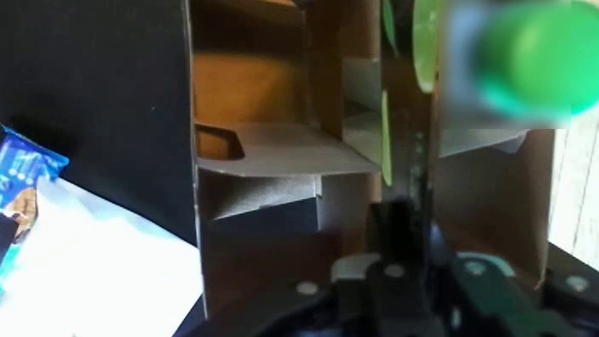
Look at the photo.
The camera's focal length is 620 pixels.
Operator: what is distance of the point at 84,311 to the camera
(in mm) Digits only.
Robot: 438
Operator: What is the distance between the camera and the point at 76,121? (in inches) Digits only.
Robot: 17.0
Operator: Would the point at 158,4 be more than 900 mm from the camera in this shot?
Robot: No
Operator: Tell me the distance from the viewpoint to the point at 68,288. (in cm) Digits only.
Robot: 44.1
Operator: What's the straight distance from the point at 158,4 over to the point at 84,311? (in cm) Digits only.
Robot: 21.9
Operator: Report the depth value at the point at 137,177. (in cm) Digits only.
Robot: 44.7
